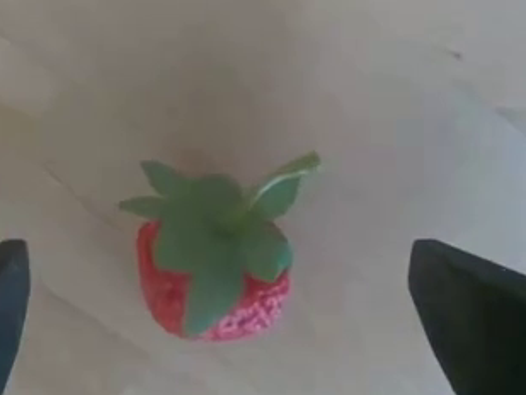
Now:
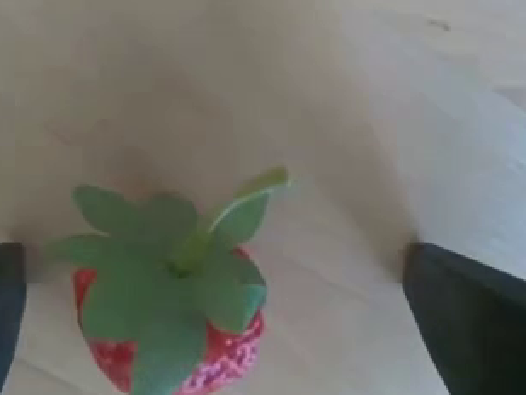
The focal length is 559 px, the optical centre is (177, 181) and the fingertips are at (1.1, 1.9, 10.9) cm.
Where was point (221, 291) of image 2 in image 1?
[259, 252]
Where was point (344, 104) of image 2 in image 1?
[370, 113]
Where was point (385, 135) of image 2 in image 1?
[402, 141]
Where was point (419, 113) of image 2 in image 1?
[431, 125]
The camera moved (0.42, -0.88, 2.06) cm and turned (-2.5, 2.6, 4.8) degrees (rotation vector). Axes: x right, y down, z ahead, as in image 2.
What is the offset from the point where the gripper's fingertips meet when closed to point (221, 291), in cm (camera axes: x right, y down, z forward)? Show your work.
Match in image 1: (259, 252)
Lens distortion: small
Without the rotation = (259, 252) rotated by (2.5, -2.6, -4.8) degrees = (238, 221)
Disparity in y = 221 - 291 = -70 px
Pixels from centre = 221 - 181 = 40 px
Depth = (focal length * move down - pixels from centre * move ahead) / disparity = (559 * (-0.88) - 40 * 2.06) / (-70) = (-491.92 - 82.4) / (-70) = -574.32 / (-70) = 8.2 cm
Right of the camera = (x - centre x) * depth / focal length = (221 - 177) * 8.2 / 559 = 0.6 cm
Down from the camera = (y - centre y) * depth / focal length = (291 - 181) * 8.2 / 559 = 1.6 cm
Offset = (right, down, depth) - fingertips = (0.6, 1.6, 8.2) - (1.1, 1.9, 10.9) = (-0.5, -0.3, -2.7) cm
Is that point where the fingertips would close? maybe
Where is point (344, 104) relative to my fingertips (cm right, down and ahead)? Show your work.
Match in image 1: (370, 113)
Lens distortion: small
Without the rotation = (370, 113) rotated by (2.5, -2.6, -4.8) degrees = (336, 74)
Disparity in y = 74 - 104 = -30 px
Pixels from centre = 74 - 181 = -107 px
Depth = (focal length * move down - pixels from centre * move ahead) / disparity = (559 * (-0.88) - (-107) * 2.06) / (-30) = (-491.92 - (-220.42)) / (-30) = -271.5 / (-30) = 9.1 cm
Right of the camera = (x - centre x) * depth / focal length = (344 - 177) * 9.1 / 559 = 2.7 cm
Down from the camera = (y - centre y) * depth / focal length = (104 - 181) * 9.1 / 559 = -1.3 cm
Offset = (right, down, depth) - fingertips = (2.7, -1.3, 9.1) - (1.1, 1.9, 10.9) = (1.6, -3.2, -1.8) cm
Is that point where the fingertips would close? no
